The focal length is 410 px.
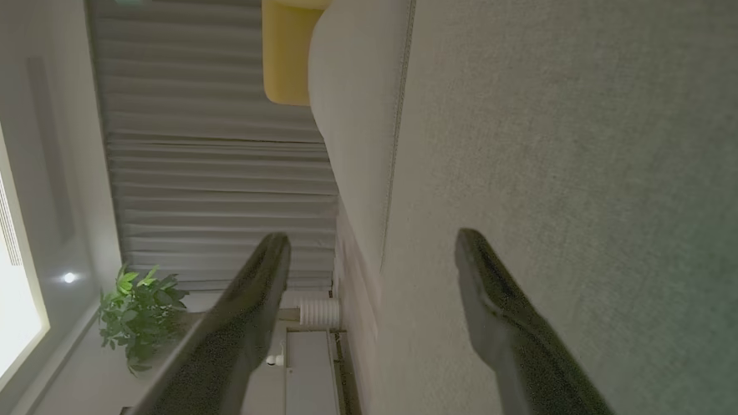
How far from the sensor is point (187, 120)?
11.672ft

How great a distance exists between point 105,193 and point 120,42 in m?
1.30

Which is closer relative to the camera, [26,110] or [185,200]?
[26,110]

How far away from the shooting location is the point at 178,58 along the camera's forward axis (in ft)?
11.08

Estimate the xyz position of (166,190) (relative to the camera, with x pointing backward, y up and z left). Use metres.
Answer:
(-3.744, 0.151, 1.848)

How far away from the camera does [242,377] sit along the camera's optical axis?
74 millimetres

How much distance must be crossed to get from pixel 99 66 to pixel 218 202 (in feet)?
4.79

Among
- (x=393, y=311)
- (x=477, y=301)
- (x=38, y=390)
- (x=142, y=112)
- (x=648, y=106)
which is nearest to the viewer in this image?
(x=477, y=301)

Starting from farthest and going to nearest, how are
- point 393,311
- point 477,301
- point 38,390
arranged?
point 38,390 → point 393,311 → point 477,301

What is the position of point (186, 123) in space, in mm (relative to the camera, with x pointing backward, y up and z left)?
(-3568, 732, 1583)

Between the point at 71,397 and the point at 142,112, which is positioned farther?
the point at 142,112

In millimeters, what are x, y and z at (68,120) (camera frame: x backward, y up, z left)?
(-3365, 722, 2493)

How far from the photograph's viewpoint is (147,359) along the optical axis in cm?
322.4

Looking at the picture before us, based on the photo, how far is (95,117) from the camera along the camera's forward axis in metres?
3.39

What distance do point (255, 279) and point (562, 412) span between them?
61 mm

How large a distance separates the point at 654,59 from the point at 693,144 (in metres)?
0.03

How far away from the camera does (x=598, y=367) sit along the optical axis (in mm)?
133

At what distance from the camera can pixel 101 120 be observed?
3451mm

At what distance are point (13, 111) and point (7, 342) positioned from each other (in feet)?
5.51

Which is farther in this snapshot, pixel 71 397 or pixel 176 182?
pixel 176 182

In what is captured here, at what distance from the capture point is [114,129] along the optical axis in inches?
137.71

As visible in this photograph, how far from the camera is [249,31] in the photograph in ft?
11.09

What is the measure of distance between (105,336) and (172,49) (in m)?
2.37
